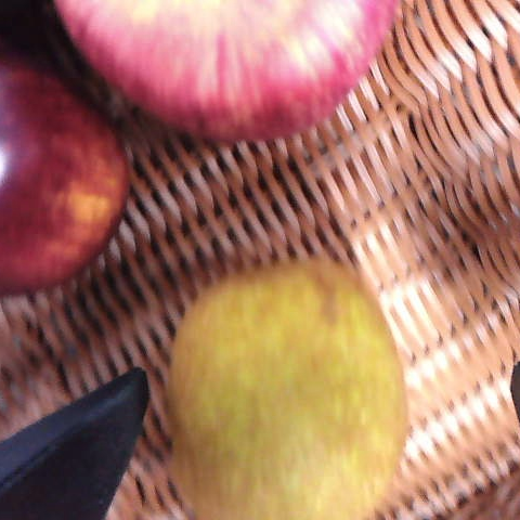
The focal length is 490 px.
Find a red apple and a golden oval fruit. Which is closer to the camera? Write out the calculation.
Red apple: at (228, 55), depth ≈ 8.4 cm
Golden oval fruit: at (288, 391), depth ≈ 11.0 cm
Comparison: 8.4 < 11.0
Closer to the camera: red apple
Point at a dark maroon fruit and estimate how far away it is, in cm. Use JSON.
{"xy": [37, 184], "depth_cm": 10.2}
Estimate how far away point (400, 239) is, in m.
0.16
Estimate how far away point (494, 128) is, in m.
0.12
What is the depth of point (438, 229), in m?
0.16
